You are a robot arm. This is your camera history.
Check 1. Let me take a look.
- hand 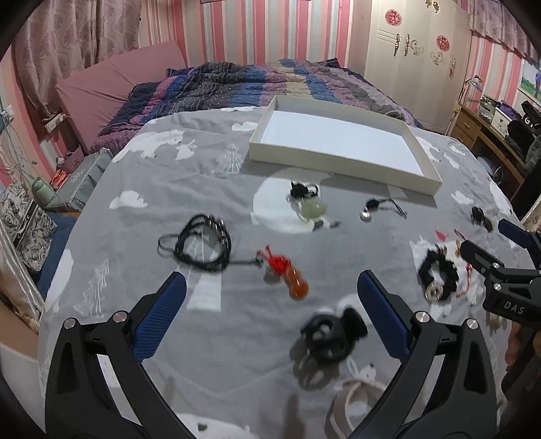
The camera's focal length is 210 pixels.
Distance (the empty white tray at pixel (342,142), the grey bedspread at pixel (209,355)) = 396 mm.
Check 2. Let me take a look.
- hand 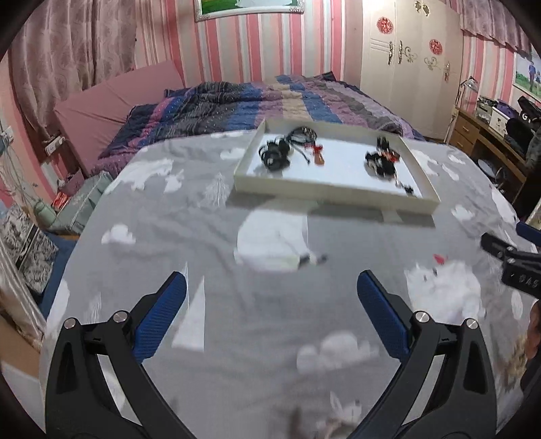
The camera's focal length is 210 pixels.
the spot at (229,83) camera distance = 1505 mm.
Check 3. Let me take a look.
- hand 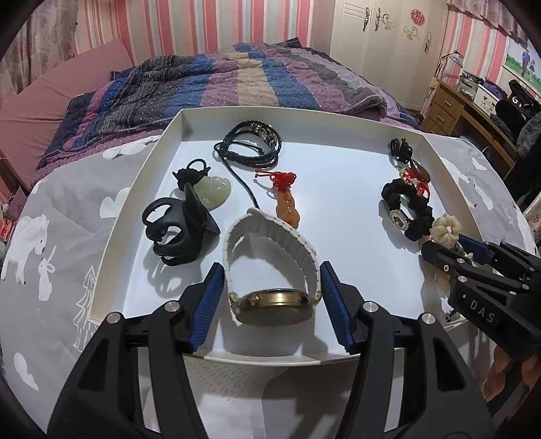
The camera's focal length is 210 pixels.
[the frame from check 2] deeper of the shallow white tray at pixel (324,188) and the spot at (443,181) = The spot at (443,181).
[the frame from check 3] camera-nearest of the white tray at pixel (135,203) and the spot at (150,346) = The spot at (150,346).
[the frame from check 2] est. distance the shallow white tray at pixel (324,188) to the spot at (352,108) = 1301 mm.
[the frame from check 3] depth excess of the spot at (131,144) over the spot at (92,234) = 75 mm.
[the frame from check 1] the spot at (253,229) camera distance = 240 mm.
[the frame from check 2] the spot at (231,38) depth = 1912 mm.
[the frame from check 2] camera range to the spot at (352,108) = 1248 mm.
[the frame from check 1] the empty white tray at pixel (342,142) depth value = 371 mm.
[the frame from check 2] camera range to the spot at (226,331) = 179 mm.
